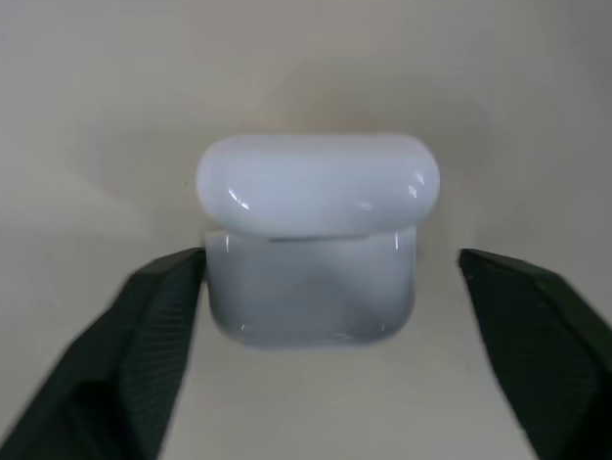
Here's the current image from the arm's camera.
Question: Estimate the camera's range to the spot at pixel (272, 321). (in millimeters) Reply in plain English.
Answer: Looking through the camera, the spot at pixel (272, 321) is about 87 mm away.

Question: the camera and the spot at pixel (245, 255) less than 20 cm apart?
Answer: yes

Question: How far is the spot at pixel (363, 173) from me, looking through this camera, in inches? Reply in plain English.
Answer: The camera is separated from the spot at pixel (363, 173) by 2.8 in.

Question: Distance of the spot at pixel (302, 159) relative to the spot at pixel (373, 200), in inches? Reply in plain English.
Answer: The estimated distance from the spot at pixel (302, 159) to the spot at pixel (373, 200) is 0.6 in.

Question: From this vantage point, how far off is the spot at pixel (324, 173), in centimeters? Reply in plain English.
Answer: From the viewpoint of this photo, the spot at pixel (324, 173) is 7.1 cm away.

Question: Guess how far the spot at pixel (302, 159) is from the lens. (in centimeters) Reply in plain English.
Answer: From the lens, the spot at pixel (302, 159) is about 7.2 cm away.

